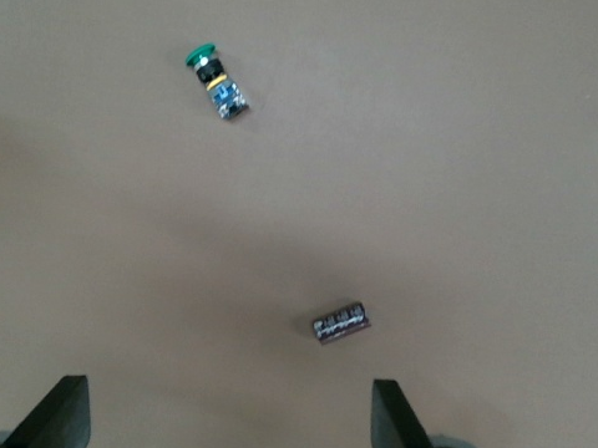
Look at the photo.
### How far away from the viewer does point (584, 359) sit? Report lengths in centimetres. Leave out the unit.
58.0

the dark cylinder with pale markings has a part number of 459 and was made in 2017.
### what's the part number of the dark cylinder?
its part number is 459.

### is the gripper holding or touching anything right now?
no, nothing

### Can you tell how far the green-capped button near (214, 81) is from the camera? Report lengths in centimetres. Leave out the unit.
50.9

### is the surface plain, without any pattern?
yes, it's plain

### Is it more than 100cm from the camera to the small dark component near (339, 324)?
no

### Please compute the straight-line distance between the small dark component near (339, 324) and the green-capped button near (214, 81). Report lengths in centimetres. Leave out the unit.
30.2

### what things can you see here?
a green-capped part, a small dark cylinder with pale markings, and two gripper fingers

